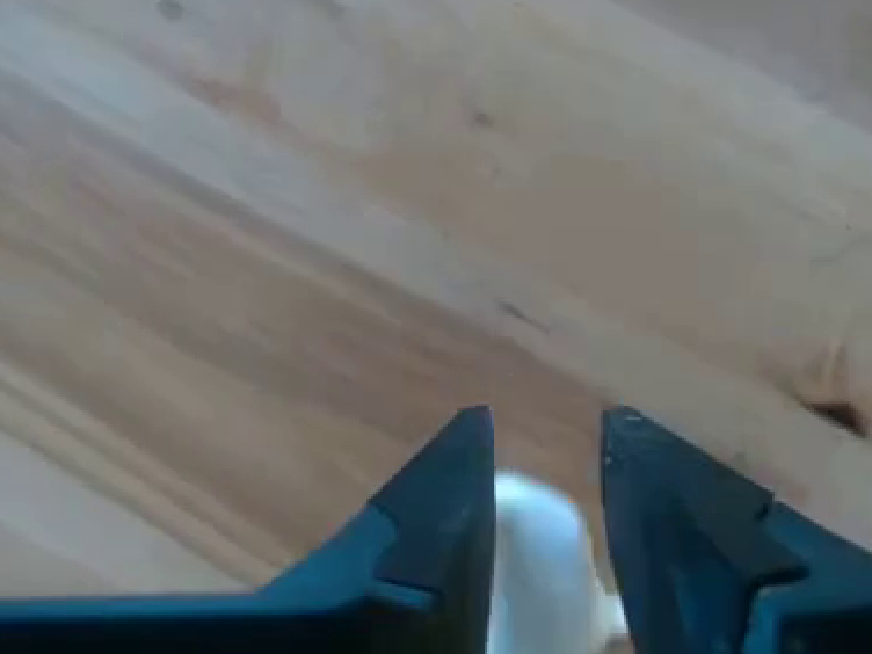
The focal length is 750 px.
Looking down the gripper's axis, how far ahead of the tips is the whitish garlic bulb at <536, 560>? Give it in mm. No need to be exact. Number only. 10
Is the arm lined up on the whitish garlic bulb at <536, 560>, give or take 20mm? nope
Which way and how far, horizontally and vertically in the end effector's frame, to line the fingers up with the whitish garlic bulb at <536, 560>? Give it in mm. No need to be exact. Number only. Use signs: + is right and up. (-2, -30)
